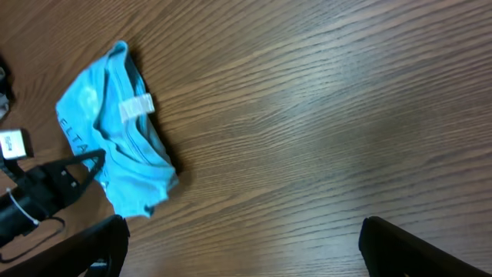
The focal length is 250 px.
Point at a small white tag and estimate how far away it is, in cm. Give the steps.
Pixel: (135, 107)
Edge pixels: (120, 112), (151, 102)
Size in the image = √((151 - 120)² + (112 - 102)²) = 33 px
Actual size ≈ 4.4 cm
Depth = focal length · actual size / size in the image = 250 · 4.4 / 33 = 33.3 cm
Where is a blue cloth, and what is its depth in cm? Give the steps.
Pixel: (137, 178)
Edge pixels: (86, 68), (150, 214)
Size in the image = √((150 - 86)² + (214 - 68)²) = 159 px
Actual size ≈ 22.4 cm
Depth = focal length · actual size / size in the image = 250 · 22.4 / 159 = 35.2 cm
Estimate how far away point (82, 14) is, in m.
0.386
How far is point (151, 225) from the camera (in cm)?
41.2
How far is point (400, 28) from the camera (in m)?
0.238
